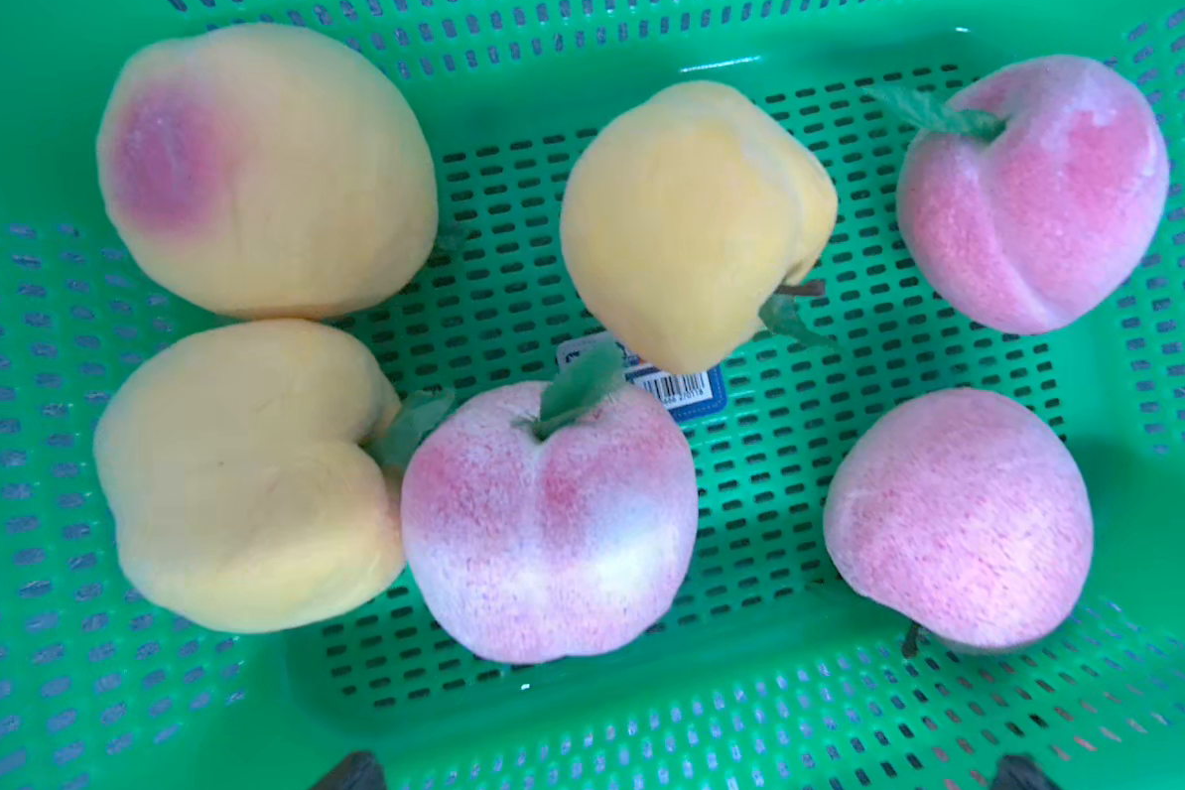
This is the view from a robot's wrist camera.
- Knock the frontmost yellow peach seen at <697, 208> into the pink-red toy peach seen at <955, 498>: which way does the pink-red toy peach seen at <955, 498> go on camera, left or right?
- Right
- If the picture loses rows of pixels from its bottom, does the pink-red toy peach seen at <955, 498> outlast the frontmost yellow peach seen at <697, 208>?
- No
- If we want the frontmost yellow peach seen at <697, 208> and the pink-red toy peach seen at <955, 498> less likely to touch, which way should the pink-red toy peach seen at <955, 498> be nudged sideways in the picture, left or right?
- Right
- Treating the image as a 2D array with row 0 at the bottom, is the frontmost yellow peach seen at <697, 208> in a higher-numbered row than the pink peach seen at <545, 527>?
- Yes
